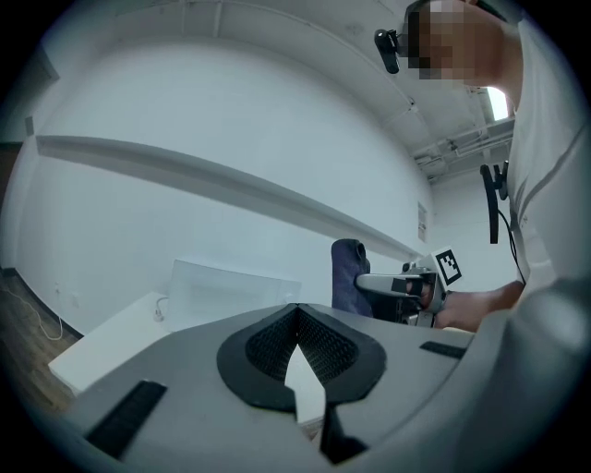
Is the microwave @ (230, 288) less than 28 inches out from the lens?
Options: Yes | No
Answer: Yes
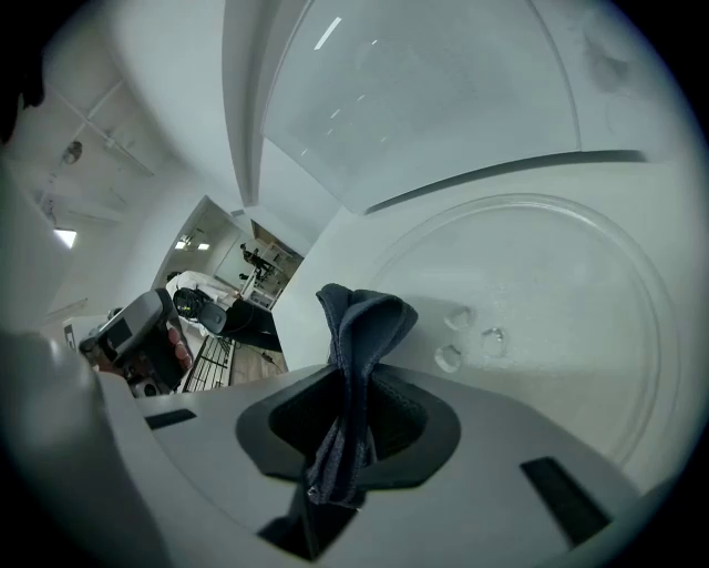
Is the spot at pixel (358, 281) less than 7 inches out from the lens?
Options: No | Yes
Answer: No
